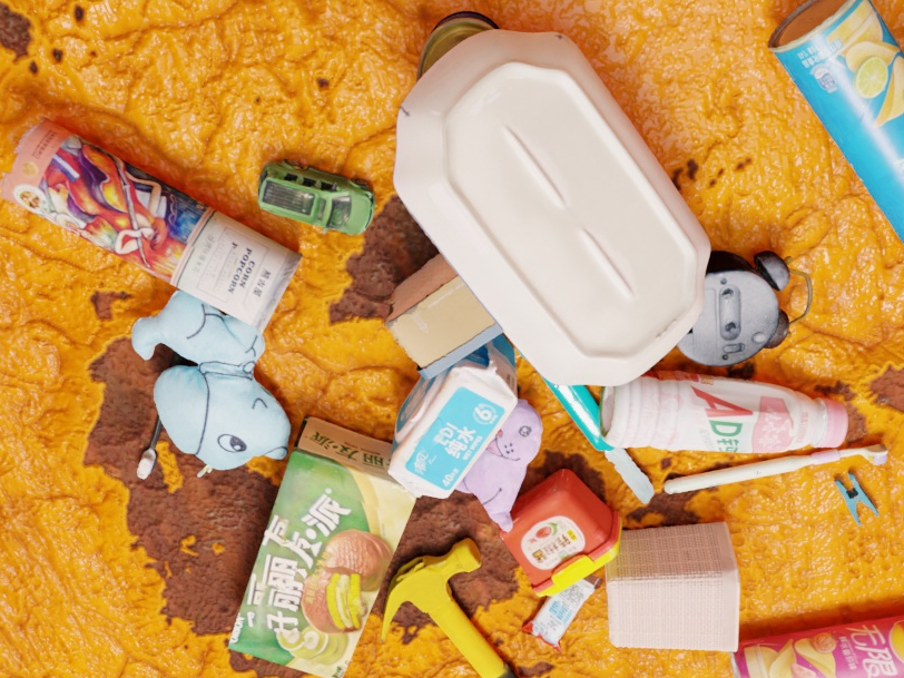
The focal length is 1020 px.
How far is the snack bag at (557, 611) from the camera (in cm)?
96.7
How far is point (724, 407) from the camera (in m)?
0.809
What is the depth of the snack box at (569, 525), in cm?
89.8
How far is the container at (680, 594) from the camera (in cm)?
91.5
